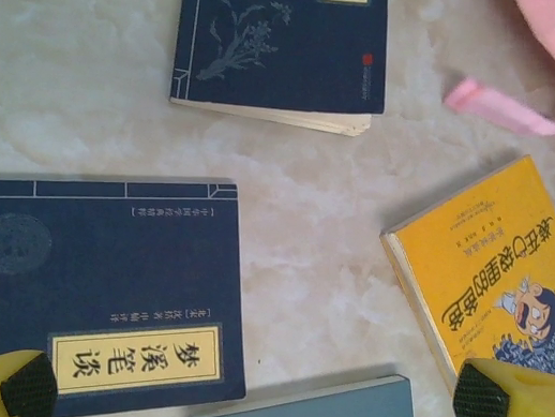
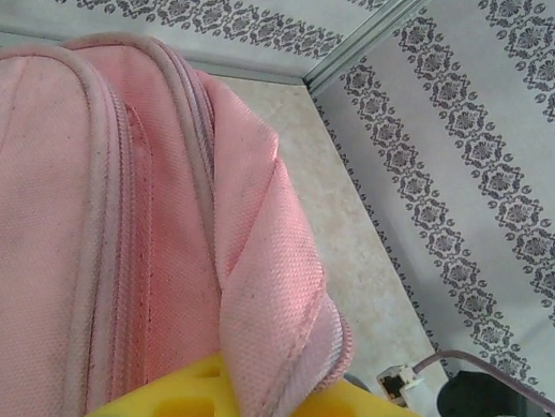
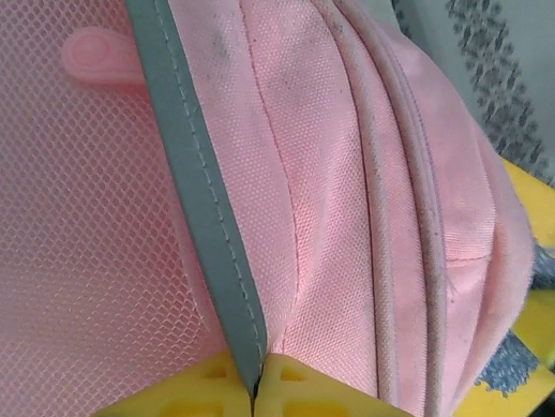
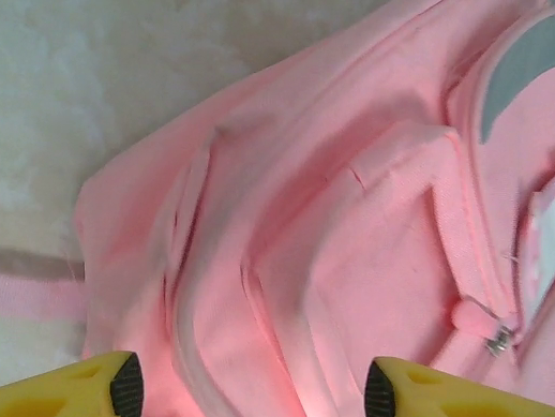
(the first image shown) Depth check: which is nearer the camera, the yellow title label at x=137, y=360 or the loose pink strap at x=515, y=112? yellow title label
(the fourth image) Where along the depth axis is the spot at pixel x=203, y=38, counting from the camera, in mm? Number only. 248
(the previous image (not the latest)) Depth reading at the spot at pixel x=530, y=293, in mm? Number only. 231
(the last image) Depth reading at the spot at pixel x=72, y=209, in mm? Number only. 210
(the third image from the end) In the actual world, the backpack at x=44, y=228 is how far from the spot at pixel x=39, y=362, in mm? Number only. 39
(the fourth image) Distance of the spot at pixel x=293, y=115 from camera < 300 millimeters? yep
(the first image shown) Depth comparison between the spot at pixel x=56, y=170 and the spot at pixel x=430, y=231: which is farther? spot at pixel x=430, y=231
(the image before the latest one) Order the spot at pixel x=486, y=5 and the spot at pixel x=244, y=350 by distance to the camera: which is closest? spot at pixel x=244, y=350
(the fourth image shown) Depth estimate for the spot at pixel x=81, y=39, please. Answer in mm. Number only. 212
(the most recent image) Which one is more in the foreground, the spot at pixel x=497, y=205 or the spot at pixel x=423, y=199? spot at pixel x=423, y=199
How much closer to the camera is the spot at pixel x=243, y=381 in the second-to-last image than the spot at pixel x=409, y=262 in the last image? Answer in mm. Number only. 108
